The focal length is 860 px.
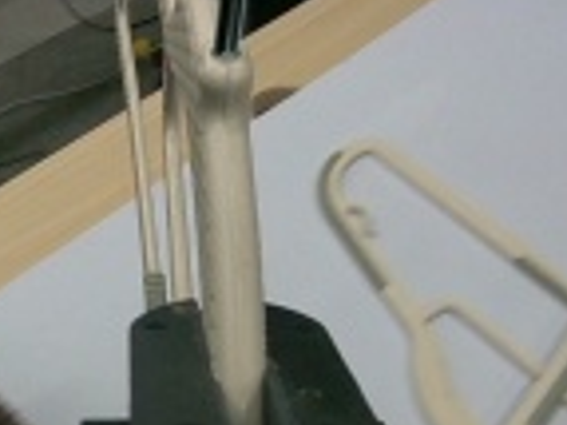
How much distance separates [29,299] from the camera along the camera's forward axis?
48.3 centimetres

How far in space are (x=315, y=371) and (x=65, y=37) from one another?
1887 mm

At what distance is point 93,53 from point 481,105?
135.5 cm

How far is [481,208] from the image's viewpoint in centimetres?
54.3

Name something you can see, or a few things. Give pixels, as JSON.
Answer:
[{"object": "raised hanger", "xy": [216, 236]}]

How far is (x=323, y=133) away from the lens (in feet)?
1.949

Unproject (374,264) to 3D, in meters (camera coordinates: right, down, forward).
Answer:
(0.050, 0.030, 0.504)

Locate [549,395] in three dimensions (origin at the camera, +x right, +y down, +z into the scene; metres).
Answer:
(0.129, 0.091, 0.442)

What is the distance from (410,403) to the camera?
0.438 metres

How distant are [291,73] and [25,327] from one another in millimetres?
303

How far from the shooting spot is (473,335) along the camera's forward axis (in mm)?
472

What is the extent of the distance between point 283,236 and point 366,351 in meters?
0.096

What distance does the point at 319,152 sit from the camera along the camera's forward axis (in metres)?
0.578

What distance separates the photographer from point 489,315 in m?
0.481

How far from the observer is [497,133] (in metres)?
0.594
